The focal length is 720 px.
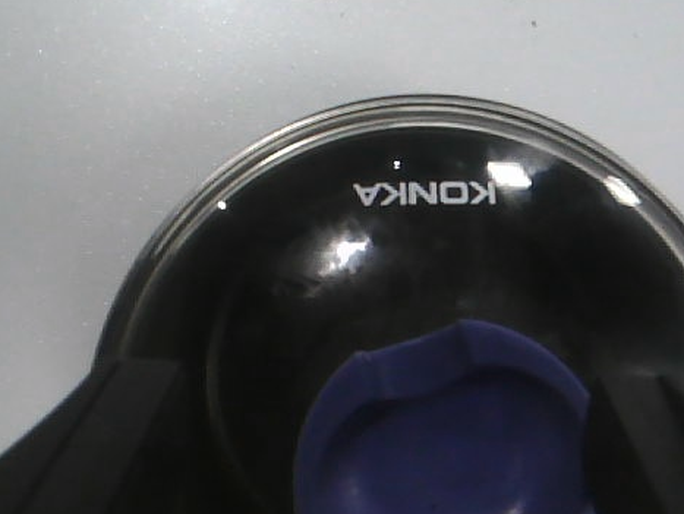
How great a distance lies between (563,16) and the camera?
27.5cm

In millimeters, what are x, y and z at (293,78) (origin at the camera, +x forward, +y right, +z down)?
(279, -19, -69)

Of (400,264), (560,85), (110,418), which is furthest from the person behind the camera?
(560,85)

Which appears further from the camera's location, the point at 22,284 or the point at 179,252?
the point at 22,284

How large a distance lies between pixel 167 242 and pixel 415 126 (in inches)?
2.77

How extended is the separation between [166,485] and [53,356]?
7.88 inches

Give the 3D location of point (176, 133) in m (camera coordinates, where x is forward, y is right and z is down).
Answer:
(0.280, -0.063, -0.047)

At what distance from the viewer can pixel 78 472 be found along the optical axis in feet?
0.28

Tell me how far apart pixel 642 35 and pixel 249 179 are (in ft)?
0.58

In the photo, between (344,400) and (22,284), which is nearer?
(344,400)

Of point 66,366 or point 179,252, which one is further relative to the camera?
point 66,366

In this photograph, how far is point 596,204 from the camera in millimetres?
180

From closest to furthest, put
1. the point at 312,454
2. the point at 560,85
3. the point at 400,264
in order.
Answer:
the point at 312,454 → the point at 400,264 → the point at 560,85

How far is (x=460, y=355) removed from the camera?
0.455ft

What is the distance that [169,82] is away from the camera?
11.06 inches

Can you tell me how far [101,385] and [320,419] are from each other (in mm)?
49

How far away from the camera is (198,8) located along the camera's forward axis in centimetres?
28.1

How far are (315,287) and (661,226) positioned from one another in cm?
9.0

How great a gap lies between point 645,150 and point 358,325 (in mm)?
160

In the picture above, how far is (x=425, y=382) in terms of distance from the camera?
0.14 m

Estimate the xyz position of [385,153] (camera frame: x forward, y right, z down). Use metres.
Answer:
(0.183, 0.011, -0.027)

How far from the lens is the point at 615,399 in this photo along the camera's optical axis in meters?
0.10

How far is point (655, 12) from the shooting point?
27.3 cm
